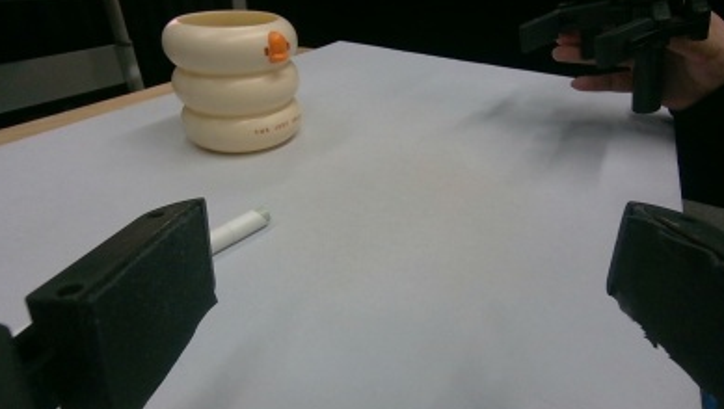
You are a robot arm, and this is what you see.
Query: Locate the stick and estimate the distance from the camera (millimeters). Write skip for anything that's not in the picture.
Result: <239, 229>, 244mm
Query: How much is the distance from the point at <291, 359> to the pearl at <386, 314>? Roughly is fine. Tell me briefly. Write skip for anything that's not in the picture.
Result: skip
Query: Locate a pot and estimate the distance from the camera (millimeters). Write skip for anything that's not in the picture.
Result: <231, 80>, 308mm
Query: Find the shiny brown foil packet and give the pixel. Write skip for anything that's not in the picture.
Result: skip
